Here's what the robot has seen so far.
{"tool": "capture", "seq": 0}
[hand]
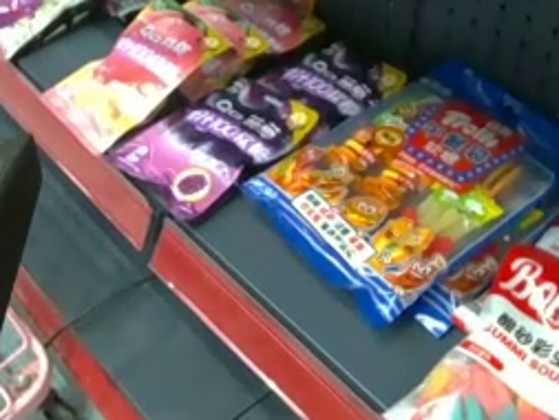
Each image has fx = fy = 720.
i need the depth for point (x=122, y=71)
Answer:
About 67.8 cm
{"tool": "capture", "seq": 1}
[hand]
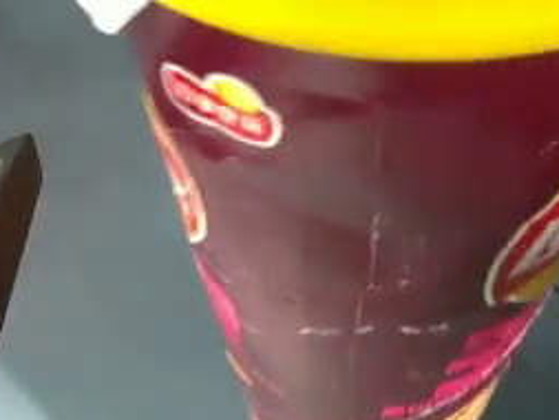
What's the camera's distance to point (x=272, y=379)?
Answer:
About 12.7 cm
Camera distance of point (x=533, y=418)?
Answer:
About 24.0 cm
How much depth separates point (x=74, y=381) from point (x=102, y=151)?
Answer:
About 6.0 cm
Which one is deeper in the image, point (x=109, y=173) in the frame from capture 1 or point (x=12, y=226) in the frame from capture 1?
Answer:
Point (x=109, y=173) in the frame from capture 1
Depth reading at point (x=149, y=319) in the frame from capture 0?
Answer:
About 100.4 cm
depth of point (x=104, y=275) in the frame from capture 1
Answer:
About 27.8 cm
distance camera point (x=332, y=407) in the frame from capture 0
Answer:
About 48.0 cm
